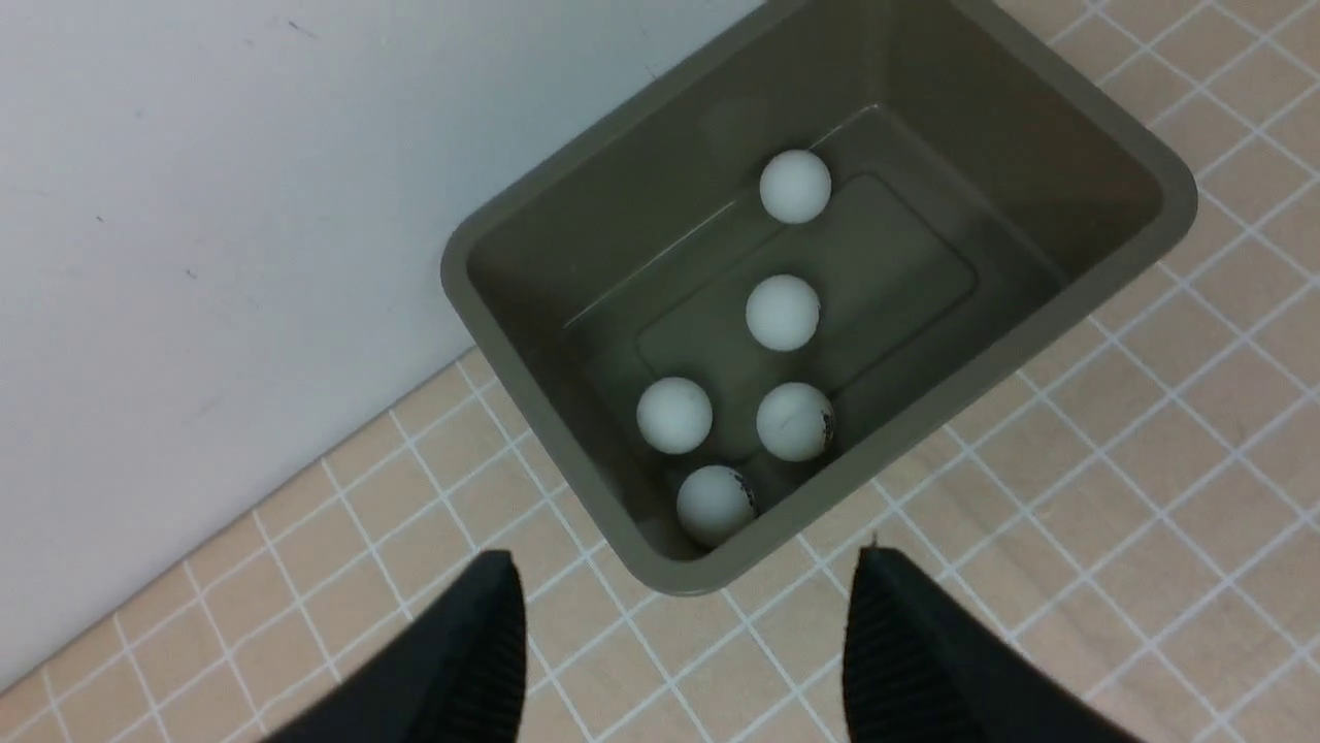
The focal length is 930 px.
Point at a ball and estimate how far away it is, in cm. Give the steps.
Pixel: (795, 176)
Endpoints: (795, 150), (795, 223)
Apparent size = 223 - 150 = 73 px
Physical size ≈ 4.0 cm
Depth = focal length · physical size / apparent size = 930 · 4.0 / 73 = 51.0 cm
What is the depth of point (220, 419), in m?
0.478
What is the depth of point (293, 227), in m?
0.418
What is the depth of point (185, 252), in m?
0.393
